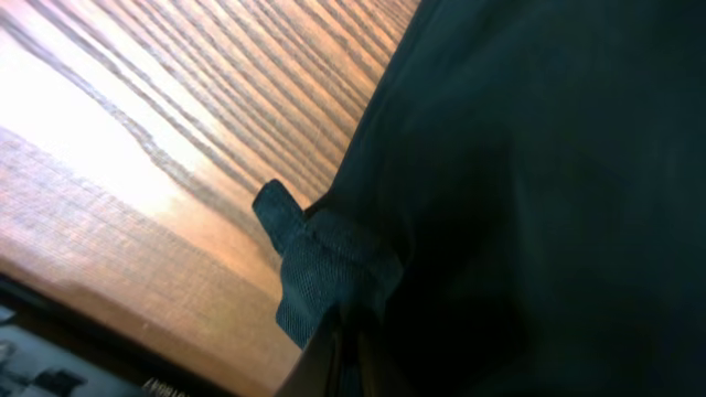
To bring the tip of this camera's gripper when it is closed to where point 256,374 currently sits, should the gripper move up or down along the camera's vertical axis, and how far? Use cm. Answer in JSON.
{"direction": "down", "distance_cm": 8.2}

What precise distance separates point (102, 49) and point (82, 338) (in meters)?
0.16

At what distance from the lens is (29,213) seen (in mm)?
189

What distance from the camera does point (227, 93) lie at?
0.17m

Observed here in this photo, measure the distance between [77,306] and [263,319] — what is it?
110 mm

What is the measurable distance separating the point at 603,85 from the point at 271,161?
0.545 feet

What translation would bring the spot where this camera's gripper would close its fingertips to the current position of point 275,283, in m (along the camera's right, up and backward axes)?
(-0.045, -0.015, -0.112)

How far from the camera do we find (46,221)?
0.626 ft

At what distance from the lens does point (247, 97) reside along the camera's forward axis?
16.7 cm

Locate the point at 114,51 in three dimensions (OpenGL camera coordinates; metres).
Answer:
(-0.107, 0.067, -0.159)

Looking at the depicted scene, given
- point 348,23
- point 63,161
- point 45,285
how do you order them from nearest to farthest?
point 348,23, point 63,161, point 45,285

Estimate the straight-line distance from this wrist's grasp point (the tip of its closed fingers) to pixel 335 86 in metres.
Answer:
0.11

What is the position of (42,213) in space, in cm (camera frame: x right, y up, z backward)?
(-16.6, -0.7, -18.9)

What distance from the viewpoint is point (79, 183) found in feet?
0.60

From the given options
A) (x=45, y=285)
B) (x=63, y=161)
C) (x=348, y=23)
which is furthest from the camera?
(x=45, y=285)

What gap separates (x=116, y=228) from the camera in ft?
0.63

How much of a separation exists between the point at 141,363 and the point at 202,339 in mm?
37

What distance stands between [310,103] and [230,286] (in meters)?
0.12

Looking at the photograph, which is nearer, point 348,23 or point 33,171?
point 348,23

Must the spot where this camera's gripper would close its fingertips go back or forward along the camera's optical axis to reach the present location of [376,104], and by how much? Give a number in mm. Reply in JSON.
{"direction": "forward", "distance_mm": 71}

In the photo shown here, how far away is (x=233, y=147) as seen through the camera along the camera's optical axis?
176 millimetres

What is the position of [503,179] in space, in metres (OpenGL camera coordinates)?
(0.076, 0.010, -0.181)

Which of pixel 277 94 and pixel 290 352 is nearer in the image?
pixel 277 94

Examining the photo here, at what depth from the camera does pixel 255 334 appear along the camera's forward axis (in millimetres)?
222

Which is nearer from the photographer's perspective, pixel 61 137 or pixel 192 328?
pixel 61 137

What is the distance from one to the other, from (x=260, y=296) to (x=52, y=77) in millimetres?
149

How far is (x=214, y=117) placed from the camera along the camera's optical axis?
0.17 m
